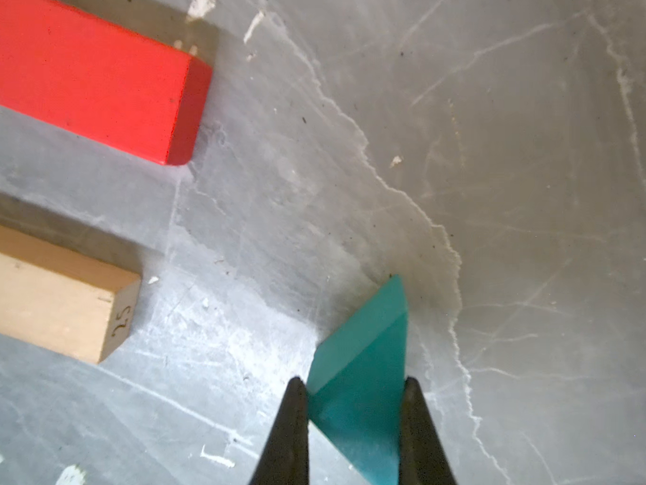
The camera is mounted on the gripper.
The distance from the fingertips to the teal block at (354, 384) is 14 millimeters.
